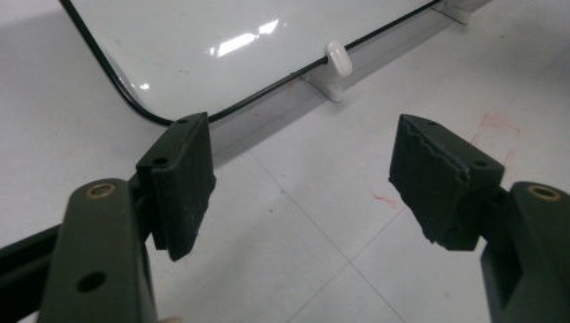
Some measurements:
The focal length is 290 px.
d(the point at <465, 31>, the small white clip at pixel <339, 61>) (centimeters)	17
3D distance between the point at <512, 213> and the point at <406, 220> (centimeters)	9
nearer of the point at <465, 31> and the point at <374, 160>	point at <374, 160>
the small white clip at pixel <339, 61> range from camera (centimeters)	18
